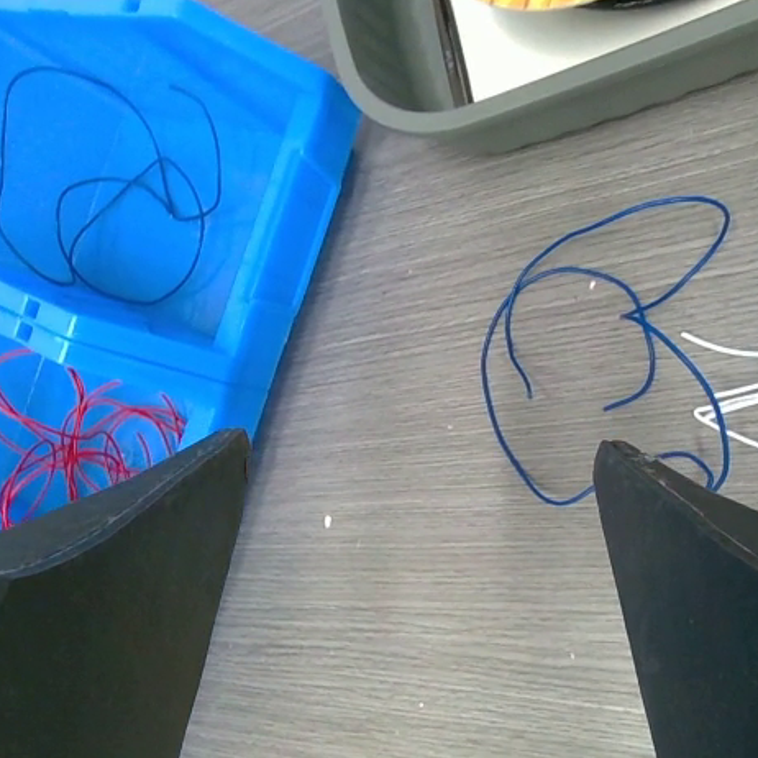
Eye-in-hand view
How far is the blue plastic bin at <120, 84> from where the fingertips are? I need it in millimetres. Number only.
361
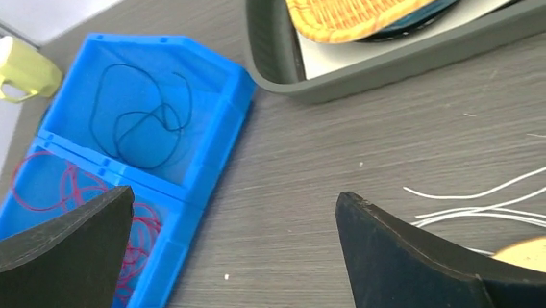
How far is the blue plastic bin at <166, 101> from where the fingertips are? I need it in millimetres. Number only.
401
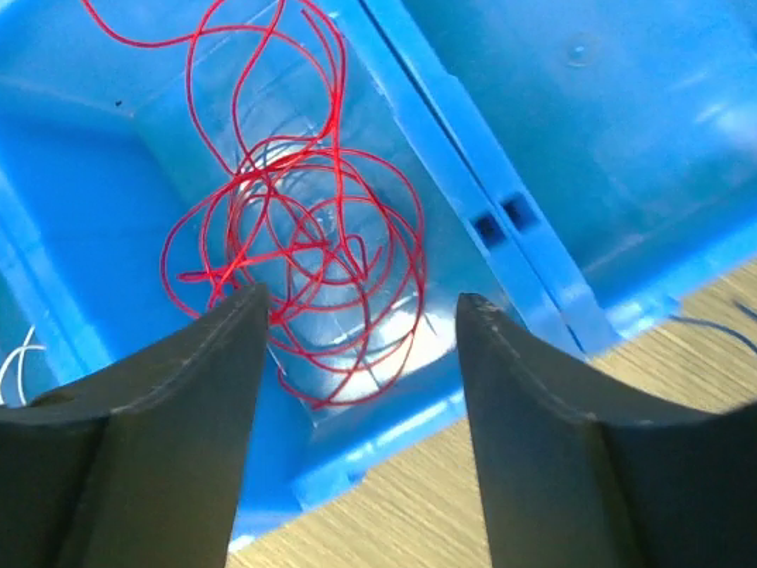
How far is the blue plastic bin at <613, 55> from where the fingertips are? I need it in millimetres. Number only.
191
